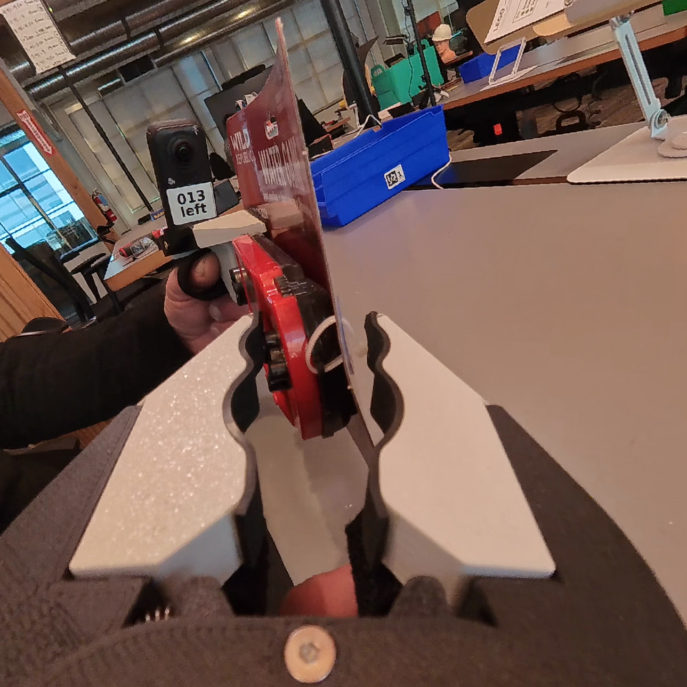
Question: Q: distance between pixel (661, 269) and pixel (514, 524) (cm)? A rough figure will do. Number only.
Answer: 35

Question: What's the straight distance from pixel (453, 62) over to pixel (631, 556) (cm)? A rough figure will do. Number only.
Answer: 562

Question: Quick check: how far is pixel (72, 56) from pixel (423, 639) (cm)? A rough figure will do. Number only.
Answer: 330

